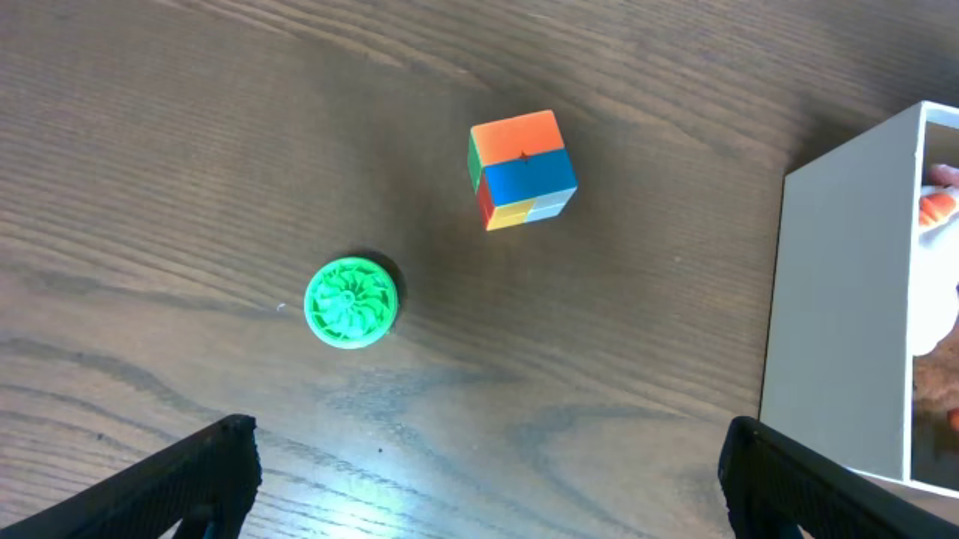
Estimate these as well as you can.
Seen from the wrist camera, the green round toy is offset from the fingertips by 3 inches left.
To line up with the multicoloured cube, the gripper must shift right.
